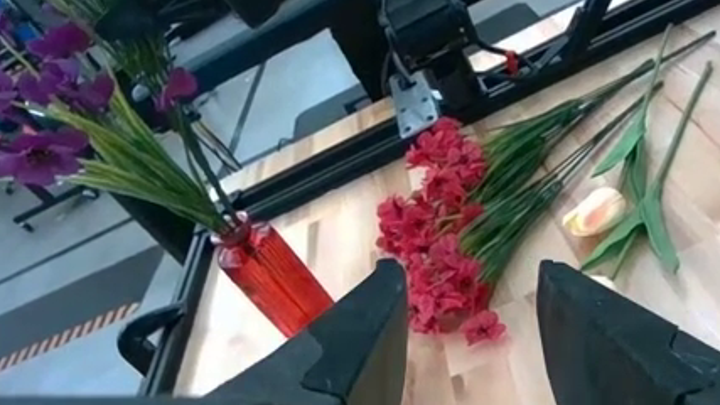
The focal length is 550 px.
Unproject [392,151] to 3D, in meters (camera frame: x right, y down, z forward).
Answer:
(0.040, -0.062, 0.656)

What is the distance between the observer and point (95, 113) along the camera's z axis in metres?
0.355

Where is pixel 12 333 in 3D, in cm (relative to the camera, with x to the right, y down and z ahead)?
(-171.1, 64.7, 293.3)

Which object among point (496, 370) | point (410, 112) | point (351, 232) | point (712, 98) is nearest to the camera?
point (496, 370)

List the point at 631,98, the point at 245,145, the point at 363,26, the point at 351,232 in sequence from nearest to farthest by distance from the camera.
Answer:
1. the point at 631,98
2. the point at 351,232
3. the point at 363,26
4. the point at 245,145

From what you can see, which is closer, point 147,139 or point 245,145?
point 147,139

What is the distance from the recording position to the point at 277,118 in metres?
3.304

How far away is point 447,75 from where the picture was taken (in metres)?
0.618

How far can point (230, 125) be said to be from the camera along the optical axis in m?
3.610

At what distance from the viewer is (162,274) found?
8.609 ft

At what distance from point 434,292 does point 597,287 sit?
12.72 inches

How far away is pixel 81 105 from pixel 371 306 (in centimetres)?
32.3

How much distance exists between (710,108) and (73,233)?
3762 mm

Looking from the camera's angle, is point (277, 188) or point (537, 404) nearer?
point (537, 404)

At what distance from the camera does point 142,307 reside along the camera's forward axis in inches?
97.90

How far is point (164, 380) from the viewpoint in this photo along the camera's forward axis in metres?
0.547

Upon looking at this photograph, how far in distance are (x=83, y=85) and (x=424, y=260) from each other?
26.5cm

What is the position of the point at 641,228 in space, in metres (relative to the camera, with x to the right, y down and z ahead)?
(0.211, 0.020, 0.389)

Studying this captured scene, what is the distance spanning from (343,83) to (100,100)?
291.6 centimetres

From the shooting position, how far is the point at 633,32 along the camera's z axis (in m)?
0.577

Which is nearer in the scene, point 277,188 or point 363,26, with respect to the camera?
point 277,188

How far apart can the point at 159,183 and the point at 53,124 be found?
73 millimetres

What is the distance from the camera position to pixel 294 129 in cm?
305.5
